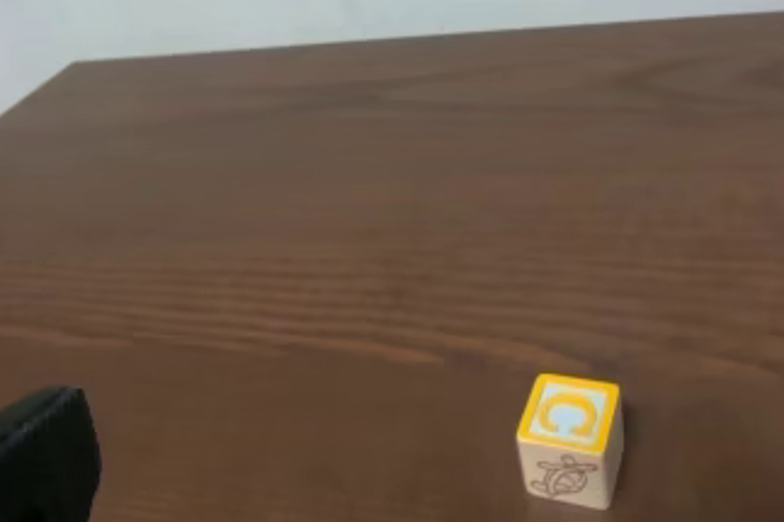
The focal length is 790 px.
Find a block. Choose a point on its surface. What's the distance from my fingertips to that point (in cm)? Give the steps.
Where the fingertips would meet: pixel (442, 431), depth ≈ 9.5 cm
Block: pixel (571, 421), depth ≈ 26.2 cm
Forward = object depth - fingertip depth = 26.2 - 9.5 = 16.7 cm
Right of the fingertips ≈ 4.1 cm
Down from the fingertips ≈ 5.6 cm
Straight-line distance = √(forward² + right² + down²) = √(16.7² + 4.1² + 5.6²) = 18.1 cm
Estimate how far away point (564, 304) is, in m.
0.352
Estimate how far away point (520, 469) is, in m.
0.283
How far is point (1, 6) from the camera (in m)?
0.770
